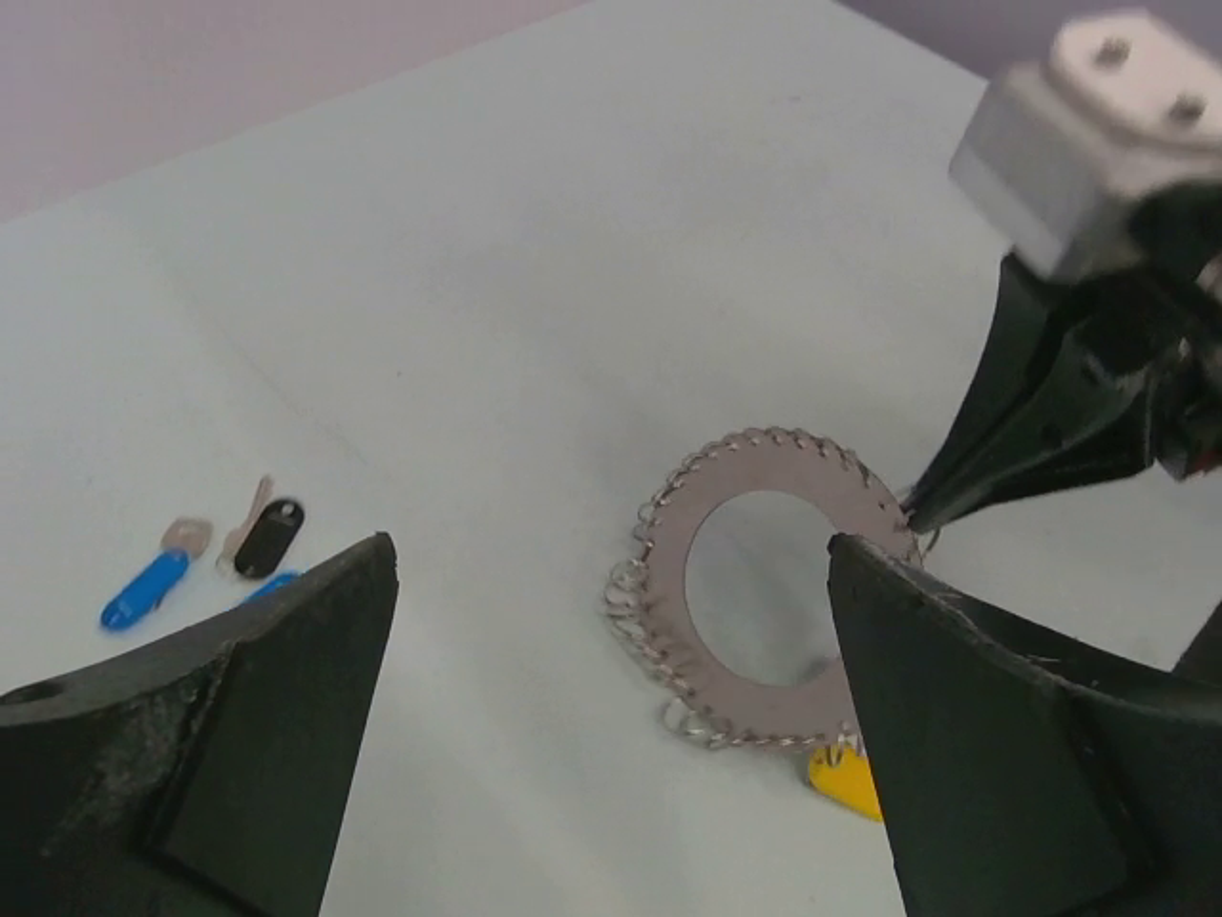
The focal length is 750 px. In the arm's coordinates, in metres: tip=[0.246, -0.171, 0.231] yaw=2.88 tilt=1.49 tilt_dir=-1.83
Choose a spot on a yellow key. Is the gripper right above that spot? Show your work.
Yellow key: pixel (846, 782)
Spot straight below the gripper: (593, 789)
Offset right in the image ≈ 0.113 m
Offset up in the image ≈ 0.003 m
Image right, in the arm's axes = (cos(yaw), sin(yaw)) = (cos(2.88), sin(2.88)) = (-0.966, 0.259)
Image up, in the arm's axes = (-sin(yaw), cos(yaw)) = (-0.259, -0.966)
Move = offset right × image right + offset up × image up = 0.113 × (-0.966, 0.259) + 0.003 × (-0.259, -0.966) = (-0.110, 0.026) m
Target = tip + move = (0.246, -0.171) + (-0.110, 0.026) = (0.136, -0.145) m
Distance to move = √((-0.110)² + 0.026²) = 0.113 m
Lined up (within 0.02 m)? 0.113 ≥ 0.02, so no
